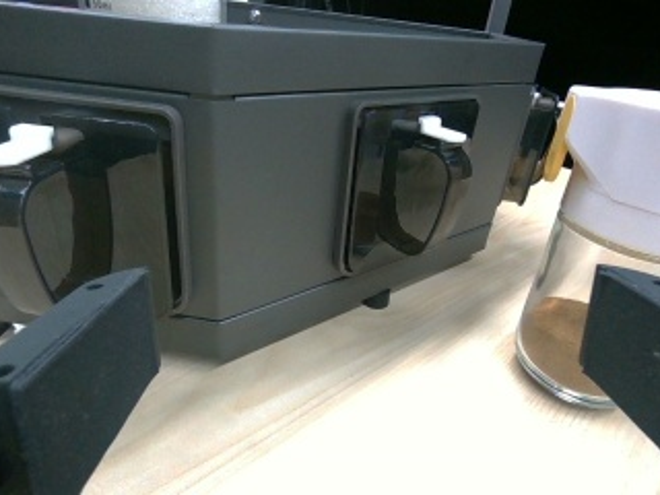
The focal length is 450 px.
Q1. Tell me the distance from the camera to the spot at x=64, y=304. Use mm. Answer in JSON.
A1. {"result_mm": 75}

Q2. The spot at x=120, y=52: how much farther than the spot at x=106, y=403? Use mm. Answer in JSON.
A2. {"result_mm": 56}

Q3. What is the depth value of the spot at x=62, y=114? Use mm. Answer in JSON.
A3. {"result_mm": 133}

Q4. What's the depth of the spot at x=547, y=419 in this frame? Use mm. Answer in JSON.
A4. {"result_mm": 181}

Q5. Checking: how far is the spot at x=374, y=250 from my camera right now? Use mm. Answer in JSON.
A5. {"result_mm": 211}

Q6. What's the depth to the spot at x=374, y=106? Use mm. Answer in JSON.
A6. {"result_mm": 171}

